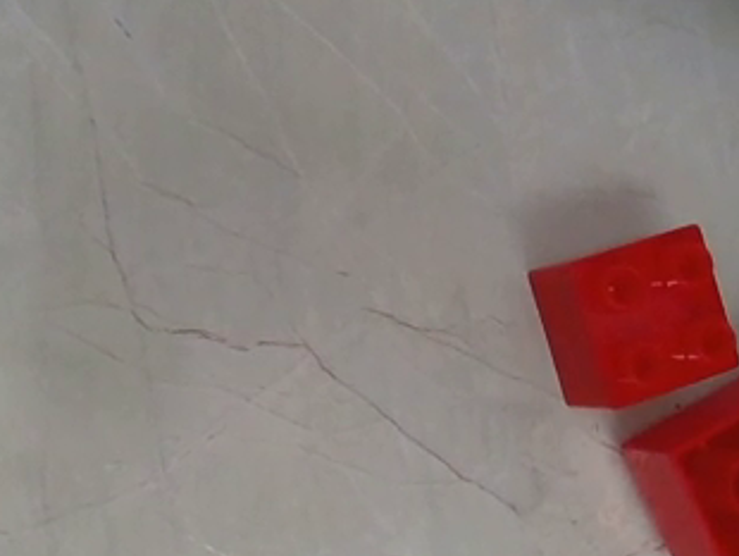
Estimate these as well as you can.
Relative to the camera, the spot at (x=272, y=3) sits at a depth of 202 millimeters.
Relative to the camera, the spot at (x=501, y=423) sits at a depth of 207 millimeters.
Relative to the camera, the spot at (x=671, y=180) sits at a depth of 224 millimeters.
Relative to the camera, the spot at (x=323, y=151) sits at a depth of 202 millimeters.
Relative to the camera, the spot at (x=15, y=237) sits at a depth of 183 millimeters.
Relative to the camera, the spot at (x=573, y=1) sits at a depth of 221 millimeters.
